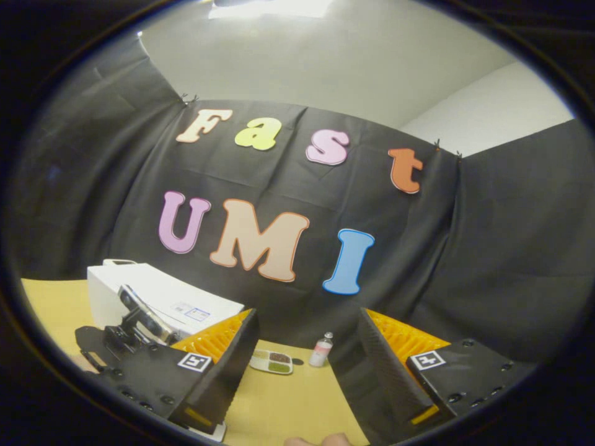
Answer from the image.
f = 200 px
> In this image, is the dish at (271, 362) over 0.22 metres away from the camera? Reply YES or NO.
YES
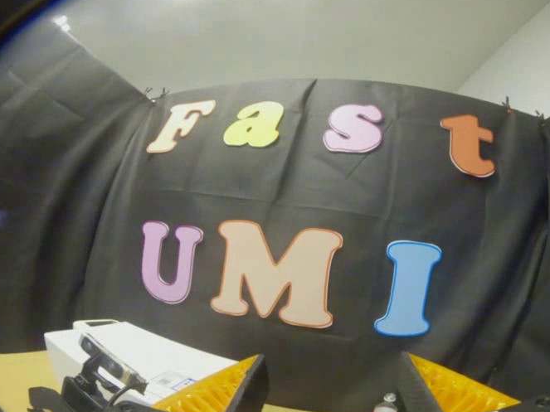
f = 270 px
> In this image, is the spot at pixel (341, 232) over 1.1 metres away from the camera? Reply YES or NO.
NO
